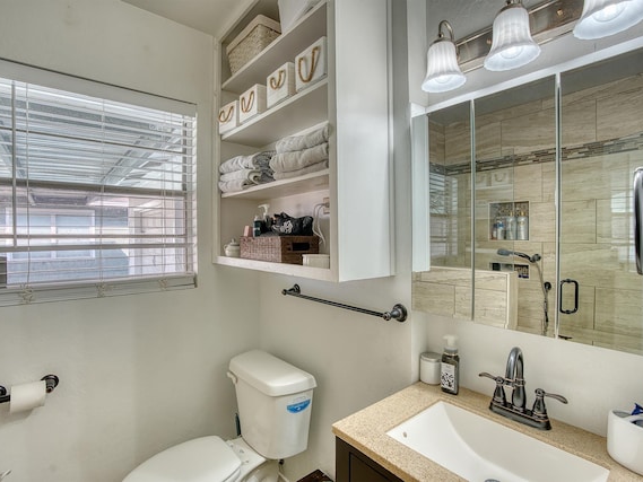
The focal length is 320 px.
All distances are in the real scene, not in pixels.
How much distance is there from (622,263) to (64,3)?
2124 millimetres

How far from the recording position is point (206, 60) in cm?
165

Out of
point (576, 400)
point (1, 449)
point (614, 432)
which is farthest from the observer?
point (1, 449)

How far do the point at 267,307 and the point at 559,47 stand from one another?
1.63m

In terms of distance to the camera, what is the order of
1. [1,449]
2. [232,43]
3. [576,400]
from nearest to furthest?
[576,400] < [1,449] < [232,43]

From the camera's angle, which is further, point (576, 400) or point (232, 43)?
point (232, 43)

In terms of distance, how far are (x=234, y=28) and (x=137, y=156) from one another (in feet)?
2.60

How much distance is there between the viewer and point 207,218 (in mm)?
1652

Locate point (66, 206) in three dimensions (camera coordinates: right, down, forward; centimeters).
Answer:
(-107, -15, 129)

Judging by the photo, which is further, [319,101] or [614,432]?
[319,101]

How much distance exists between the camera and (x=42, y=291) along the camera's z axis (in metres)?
1.24

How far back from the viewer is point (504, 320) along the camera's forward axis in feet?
3.31

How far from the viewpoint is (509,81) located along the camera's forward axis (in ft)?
3.27

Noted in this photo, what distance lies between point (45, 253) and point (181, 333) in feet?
2.19

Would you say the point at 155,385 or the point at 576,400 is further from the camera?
the point at 155,385

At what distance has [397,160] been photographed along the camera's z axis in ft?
3.89

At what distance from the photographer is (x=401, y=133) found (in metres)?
1.17

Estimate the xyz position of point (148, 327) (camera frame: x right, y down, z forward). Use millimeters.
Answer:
(-821, 413, 1482)

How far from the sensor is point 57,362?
1263 millimetres

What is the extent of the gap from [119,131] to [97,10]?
0.50 metres

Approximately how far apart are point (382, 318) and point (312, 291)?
0.42 metres

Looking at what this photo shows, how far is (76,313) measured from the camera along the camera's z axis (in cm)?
130

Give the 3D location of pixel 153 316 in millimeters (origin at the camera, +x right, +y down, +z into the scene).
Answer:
(-806, 362, 1495)
